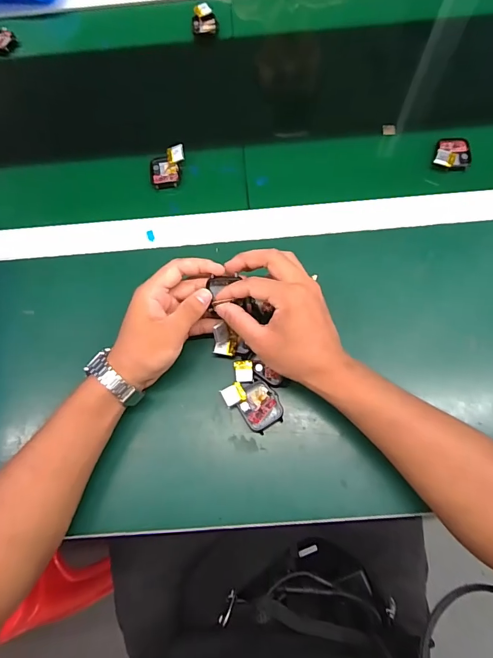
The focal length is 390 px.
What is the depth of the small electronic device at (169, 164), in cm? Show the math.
Edges: (173, 145), (172, 187)
Actual span ≈ 5.2 cm
Apparent span = √((173 - 172)² + (187 - 145)²) = 42 px
Depth = focal length × actual span / apparent span = 390 × 5.2 / 42 = 48.3 cm
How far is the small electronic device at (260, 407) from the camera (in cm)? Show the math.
Edges: (245, 385), (270, 427)
Actual span ≈ 4.8 cm
Apparent span = √((270 - 245)² + (427 - 385)²) = 49 px
Depth = focal length × actual span / apparent span = 390 × 4.8 / 49 = 38.2 cm
